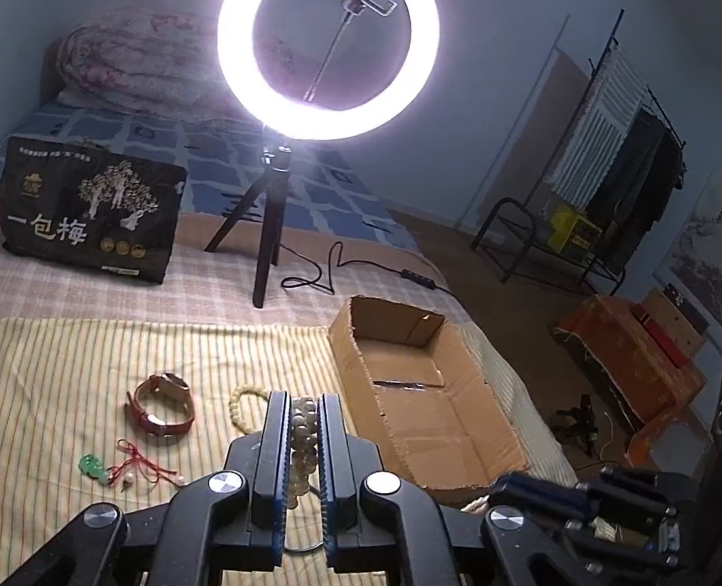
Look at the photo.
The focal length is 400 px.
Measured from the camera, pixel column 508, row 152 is 219.6 centimeters away.
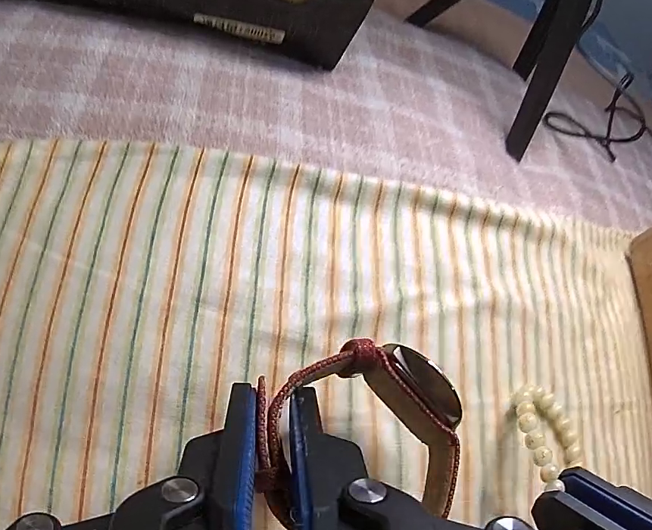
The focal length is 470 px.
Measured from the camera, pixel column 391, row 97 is 24.6 centimeters away.
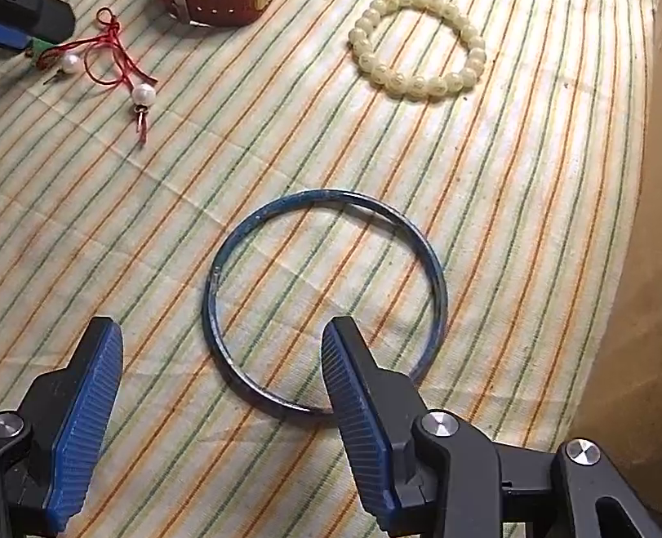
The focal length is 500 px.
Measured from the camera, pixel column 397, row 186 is 16.2 centimeters away.
